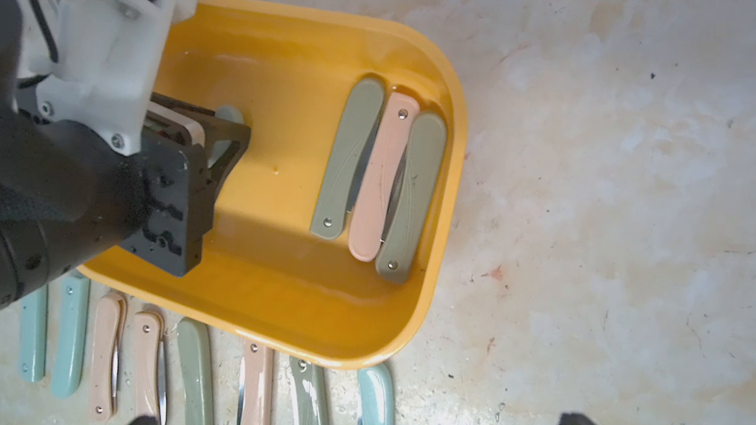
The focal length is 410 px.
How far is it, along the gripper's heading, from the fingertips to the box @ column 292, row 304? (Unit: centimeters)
12.7 centimeters
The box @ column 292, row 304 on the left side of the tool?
yes
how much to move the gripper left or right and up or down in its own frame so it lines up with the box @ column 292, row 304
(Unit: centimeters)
4.4 centimeters to the left / 8.2 centimeters down
